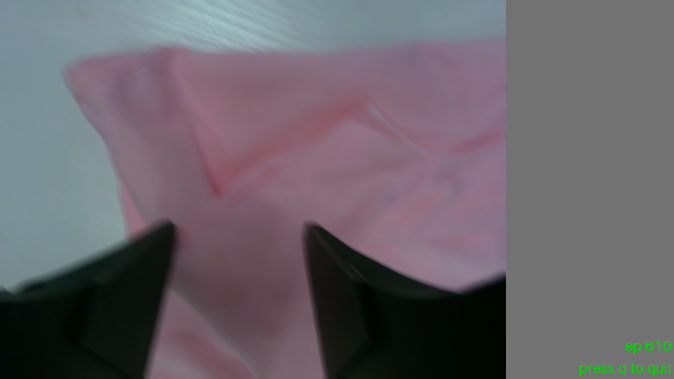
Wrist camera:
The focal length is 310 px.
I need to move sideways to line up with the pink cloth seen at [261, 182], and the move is 1 centimeter to the right.
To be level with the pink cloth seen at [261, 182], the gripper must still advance 3 centimeters.
